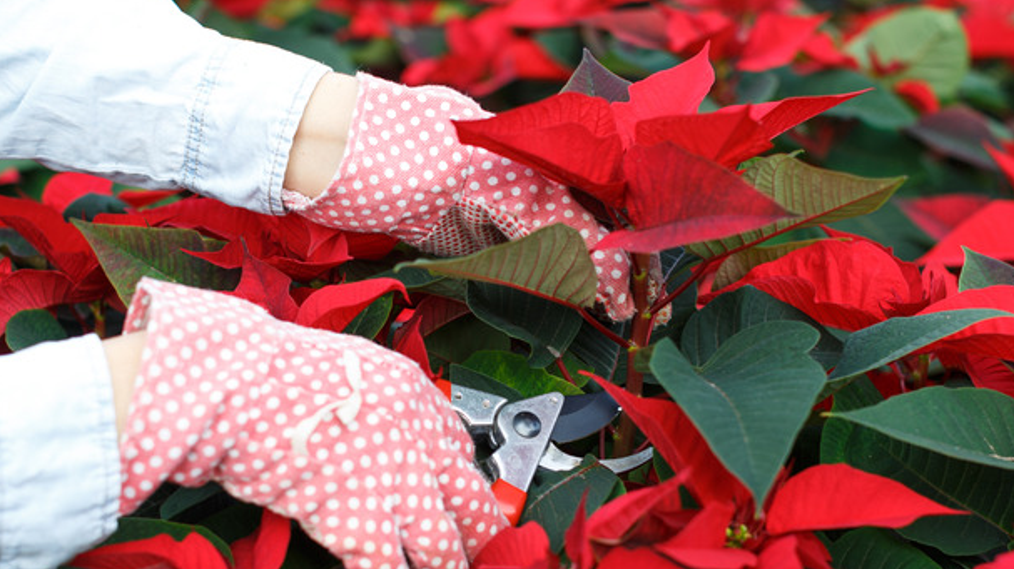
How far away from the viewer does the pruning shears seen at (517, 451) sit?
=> 67.2 centimetres
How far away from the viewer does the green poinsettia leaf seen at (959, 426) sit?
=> 62.3 centimetres
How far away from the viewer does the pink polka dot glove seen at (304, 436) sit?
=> 60.3 centimetres
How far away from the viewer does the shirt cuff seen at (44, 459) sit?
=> 58.2 centimetres
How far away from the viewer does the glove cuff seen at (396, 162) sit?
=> 70.4 centimetres
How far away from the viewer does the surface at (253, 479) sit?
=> 61.1 centimetres
